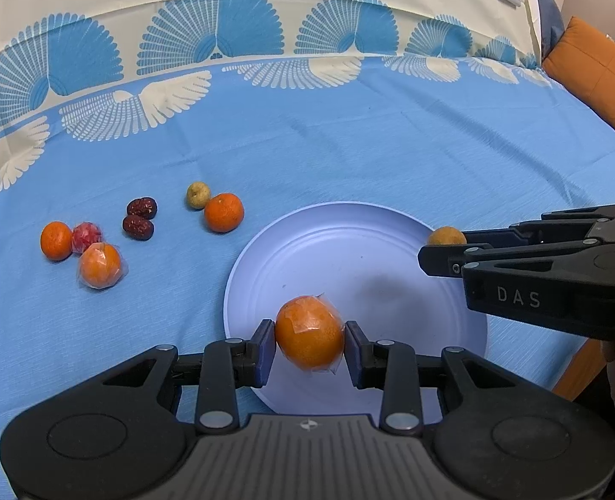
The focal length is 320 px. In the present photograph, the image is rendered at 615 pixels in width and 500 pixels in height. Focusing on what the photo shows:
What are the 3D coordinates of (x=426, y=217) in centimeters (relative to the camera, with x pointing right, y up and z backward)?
(12.2, 3.4, -31.0)

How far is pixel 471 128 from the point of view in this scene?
0.432 metres

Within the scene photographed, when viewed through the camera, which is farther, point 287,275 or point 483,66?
point 483,66

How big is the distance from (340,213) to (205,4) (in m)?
0.452

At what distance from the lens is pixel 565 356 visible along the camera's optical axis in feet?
0.704

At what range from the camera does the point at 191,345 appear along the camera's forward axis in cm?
21.3

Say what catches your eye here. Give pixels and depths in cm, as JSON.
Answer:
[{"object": "small yellow-green fruit", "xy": [198, 194], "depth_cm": 29.4}, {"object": "blue cloth", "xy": [363, 146], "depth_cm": 37.8}, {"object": "red wrapped fruit", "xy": [87, 236], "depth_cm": 24.0}, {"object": "plate", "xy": [363, 239], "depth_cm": 27.6}]

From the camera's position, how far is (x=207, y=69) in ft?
1.534

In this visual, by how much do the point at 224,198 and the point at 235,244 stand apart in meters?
0.042

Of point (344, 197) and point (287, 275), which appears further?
point (344, 197)

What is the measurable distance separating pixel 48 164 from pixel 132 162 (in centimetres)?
16.3

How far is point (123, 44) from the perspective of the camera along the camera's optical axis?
36.9cm

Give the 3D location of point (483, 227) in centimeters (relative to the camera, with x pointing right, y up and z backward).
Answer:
(19.0, 2.4, -30.6)

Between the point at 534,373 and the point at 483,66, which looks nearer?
the point at 534,373

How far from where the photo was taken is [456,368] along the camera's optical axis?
0.249 feet

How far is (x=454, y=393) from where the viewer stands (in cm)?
6.9

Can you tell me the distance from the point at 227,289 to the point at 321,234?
0.098 m

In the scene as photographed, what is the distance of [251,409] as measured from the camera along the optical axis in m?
0.186
